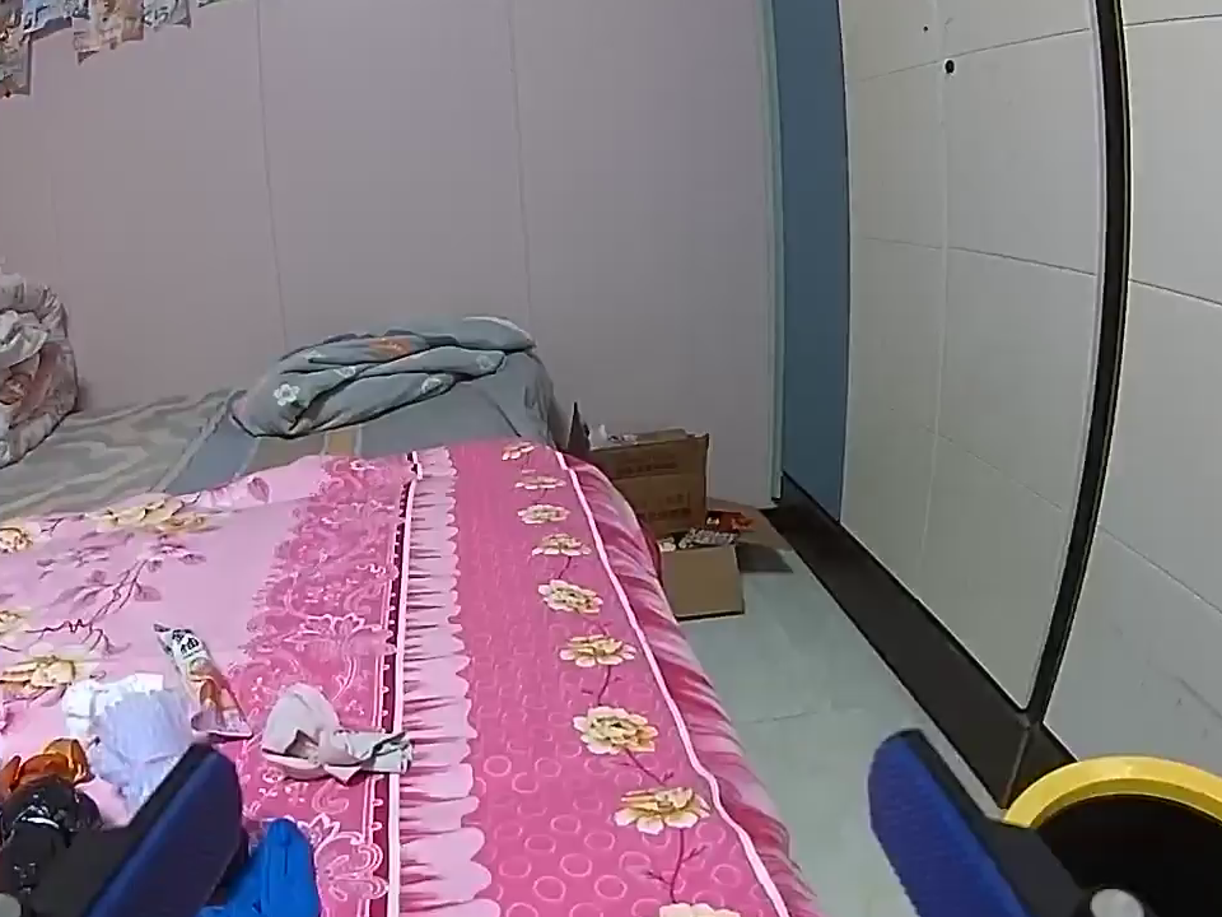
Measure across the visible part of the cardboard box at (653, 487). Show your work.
Real size: about 22.9 cm
Endpoints: (646, 433), (659, 534)
Size in the image = sqrt((659 - 646)^2 + (534 - 433)^2) = 102 px
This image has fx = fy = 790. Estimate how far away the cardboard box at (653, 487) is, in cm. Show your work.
Distance = focal length * real size / size in the image = 790 * 22.9 / 102 = 177.4 cm
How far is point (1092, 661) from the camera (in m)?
0.840
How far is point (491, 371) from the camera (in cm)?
157.7
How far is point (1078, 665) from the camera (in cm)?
87.0
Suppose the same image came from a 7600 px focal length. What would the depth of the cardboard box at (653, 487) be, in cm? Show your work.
Distance = focal length * real size / size in the image = 7600 * 22.9 / 102 = 1706.3 cm
